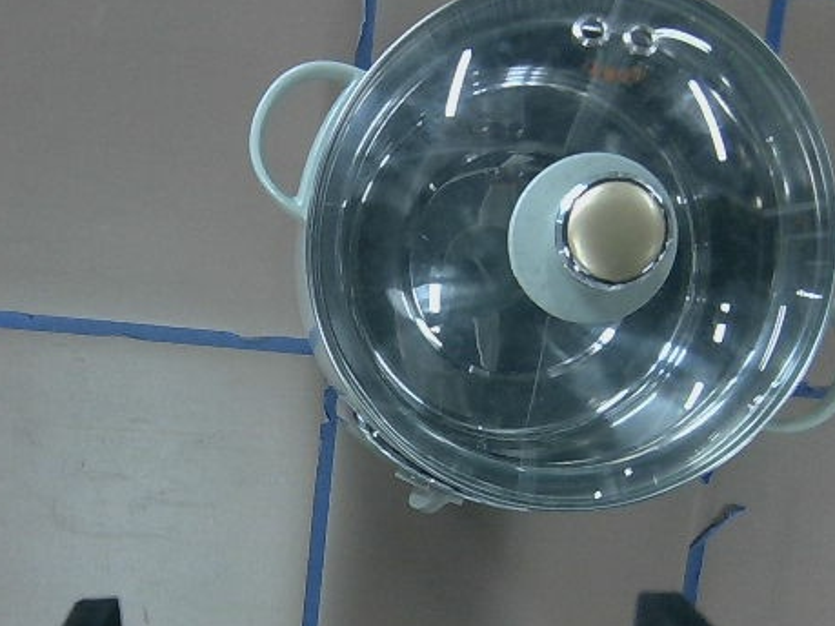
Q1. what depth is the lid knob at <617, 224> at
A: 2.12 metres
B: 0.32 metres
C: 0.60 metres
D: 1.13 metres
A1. B: 0.32 metres

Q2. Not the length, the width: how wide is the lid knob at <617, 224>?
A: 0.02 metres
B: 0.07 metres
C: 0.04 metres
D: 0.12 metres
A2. C: 0.04 metres

